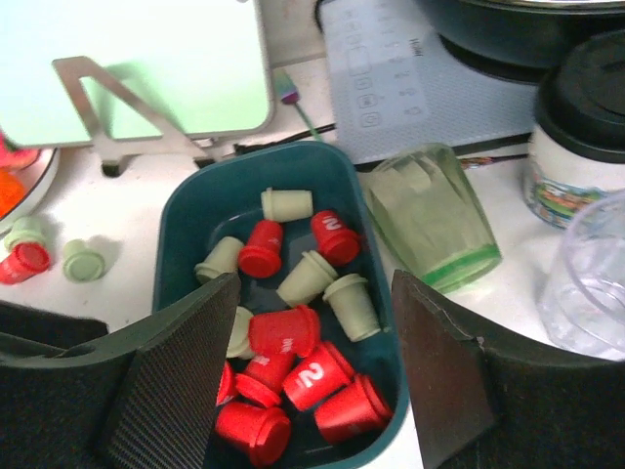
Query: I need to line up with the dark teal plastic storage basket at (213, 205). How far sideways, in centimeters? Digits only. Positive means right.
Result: -8.9
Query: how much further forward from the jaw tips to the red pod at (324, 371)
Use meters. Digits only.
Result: 0.013
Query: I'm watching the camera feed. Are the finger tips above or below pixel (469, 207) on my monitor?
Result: below
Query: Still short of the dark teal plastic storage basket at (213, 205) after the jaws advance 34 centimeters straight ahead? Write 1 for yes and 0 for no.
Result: 0
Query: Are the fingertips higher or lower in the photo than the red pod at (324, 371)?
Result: higher
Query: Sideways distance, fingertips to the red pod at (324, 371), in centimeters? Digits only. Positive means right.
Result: 1.2
